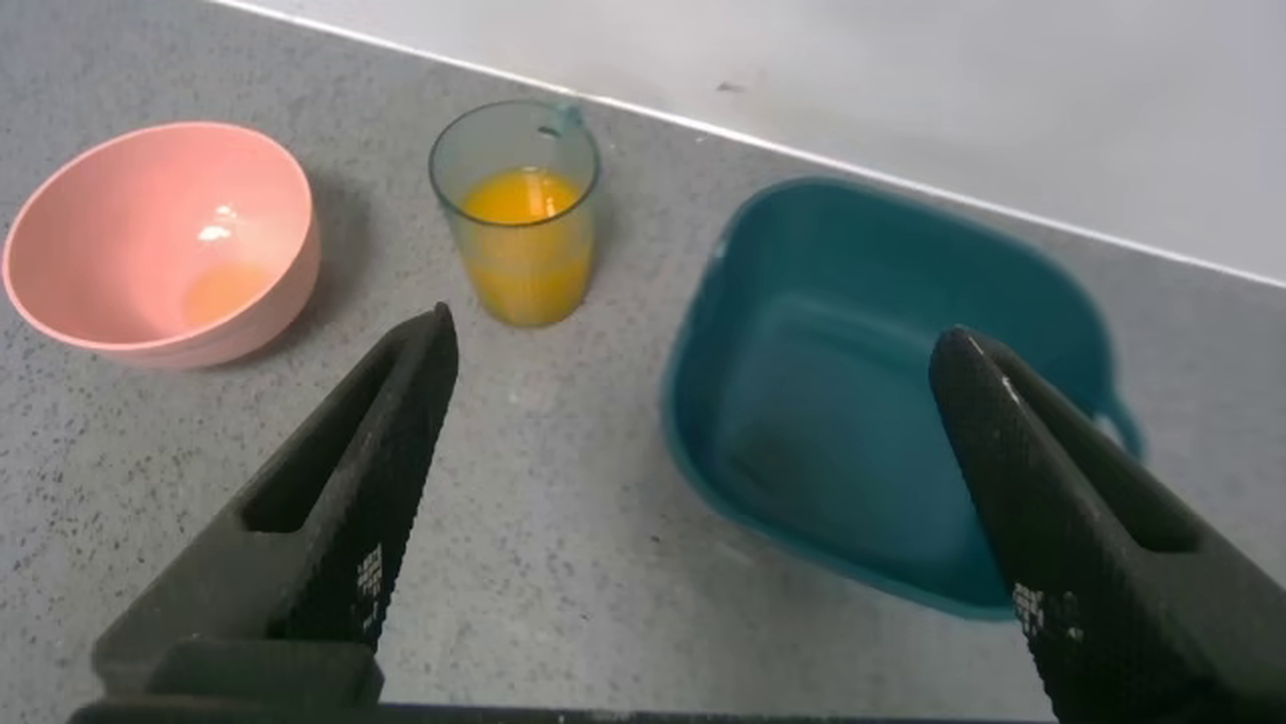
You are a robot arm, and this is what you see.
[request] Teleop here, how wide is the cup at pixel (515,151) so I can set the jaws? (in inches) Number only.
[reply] 3.1
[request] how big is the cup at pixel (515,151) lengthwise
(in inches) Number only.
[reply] 4.8
